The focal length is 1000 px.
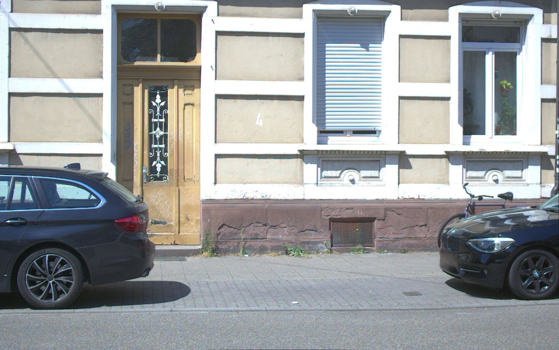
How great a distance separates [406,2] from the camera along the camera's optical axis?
1576 centimetres

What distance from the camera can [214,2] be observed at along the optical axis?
1536 cm

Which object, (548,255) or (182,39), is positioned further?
(182,39)

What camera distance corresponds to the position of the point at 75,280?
1041 cm

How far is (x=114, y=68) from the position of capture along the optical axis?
1521 cm

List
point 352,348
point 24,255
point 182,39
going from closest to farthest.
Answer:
point 352,348 < point 24,255 < point 182,39

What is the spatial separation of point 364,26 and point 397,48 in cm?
64

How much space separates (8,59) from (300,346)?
8.52 metres

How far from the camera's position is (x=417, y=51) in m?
15.8

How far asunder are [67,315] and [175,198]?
544cm

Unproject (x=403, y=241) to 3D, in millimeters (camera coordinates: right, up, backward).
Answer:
(1973, -1089, -15650)

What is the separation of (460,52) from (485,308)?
237 inches

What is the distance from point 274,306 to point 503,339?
301 centimetres

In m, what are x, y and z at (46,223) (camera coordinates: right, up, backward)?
(-2.40, -0.54, -10.34)

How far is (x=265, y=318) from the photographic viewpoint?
10.0 metres

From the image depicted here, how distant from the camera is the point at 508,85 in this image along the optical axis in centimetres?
1653

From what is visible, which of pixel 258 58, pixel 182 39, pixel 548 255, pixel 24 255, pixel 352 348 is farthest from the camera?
pixel 182 39

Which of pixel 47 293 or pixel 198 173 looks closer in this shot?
pixel 47 293

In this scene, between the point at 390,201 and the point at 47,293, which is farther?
the point at 390,201

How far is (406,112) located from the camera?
15744mm

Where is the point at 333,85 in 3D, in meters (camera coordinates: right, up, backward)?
(0.89, 1.34, -15.82)

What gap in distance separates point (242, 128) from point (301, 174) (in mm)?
1165

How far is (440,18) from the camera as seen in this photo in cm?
1581
